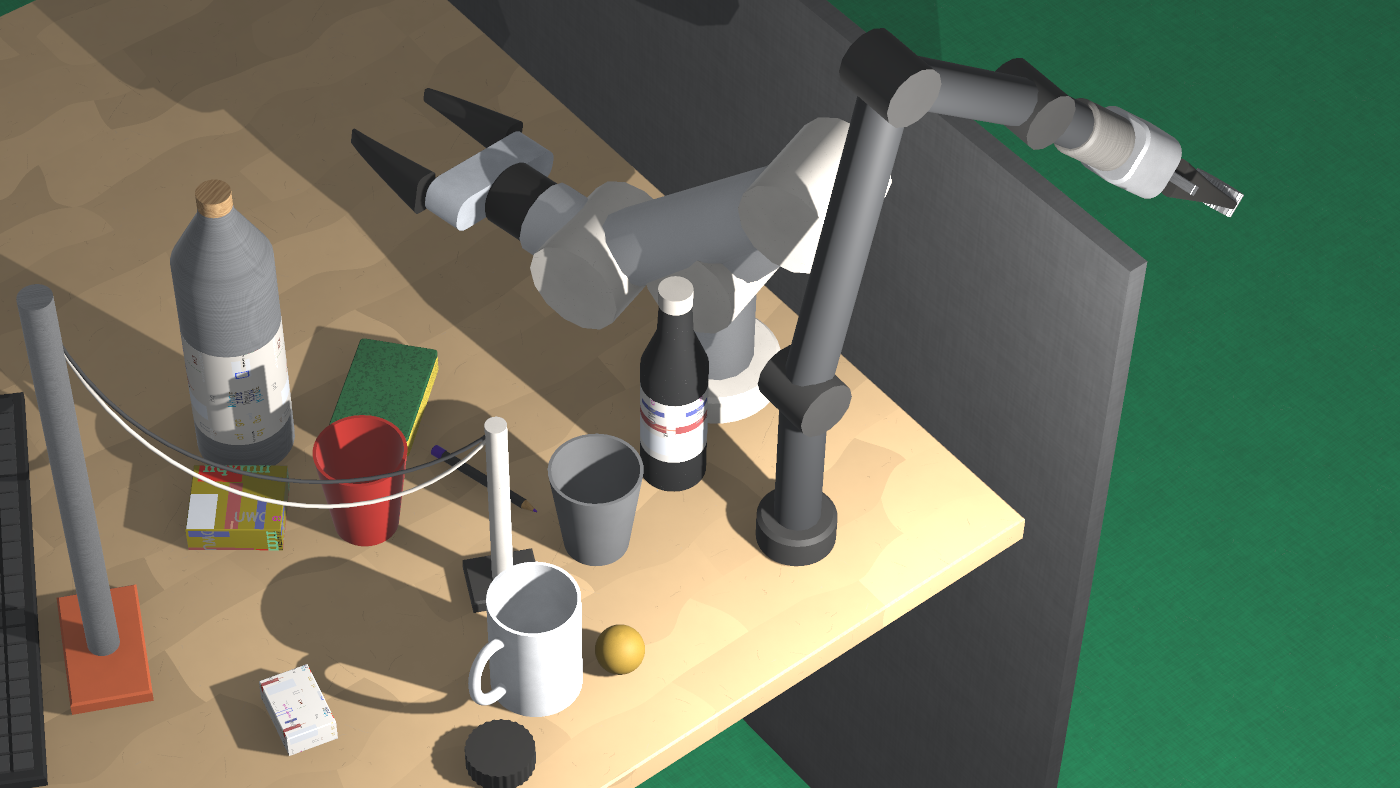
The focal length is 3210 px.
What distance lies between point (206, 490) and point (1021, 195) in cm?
75.9

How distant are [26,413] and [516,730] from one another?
0.587m

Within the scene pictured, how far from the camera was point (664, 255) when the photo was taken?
2797 millimetres

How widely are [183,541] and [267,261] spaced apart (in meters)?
0.277

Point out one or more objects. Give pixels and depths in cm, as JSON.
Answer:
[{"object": "box", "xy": [234, 513], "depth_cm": 281.3}, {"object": "ball", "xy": [620, 649], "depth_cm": 270.8}]

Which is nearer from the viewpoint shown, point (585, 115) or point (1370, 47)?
point (585, 115)

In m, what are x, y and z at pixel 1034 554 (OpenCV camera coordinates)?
(0.316, 0.152, 3.034)

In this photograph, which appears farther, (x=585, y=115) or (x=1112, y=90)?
(x=1112, y=90)

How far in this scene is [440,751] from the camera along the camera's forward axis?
2682mm

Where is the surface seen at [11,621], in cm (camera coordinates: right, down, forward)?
(-58.8, 19.4, 274.4)

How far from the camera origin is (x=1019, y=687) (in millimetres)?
3182

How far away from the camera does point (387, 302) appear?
302.6 centimetres

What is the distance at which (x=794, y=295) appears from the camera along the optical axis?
3.176 m

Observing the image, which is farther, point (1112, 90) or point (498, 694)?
point (1112, 90)

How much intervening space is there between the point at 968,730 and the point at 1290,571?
77.0cm

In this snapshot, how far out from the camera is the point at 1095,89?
450.4 centimetres

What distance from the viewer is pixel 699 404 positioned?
2.803 meters

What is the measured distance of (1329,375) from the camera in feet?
13.606
